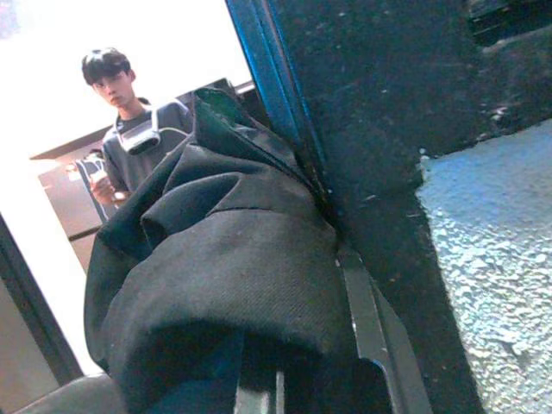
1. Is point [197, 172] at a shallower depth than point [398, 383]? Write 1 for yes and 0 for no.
0
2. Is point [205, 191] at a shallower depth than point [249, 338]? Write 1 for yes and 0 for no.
0
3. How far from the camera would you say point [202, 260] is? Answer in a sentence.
It's 2.8 in away.
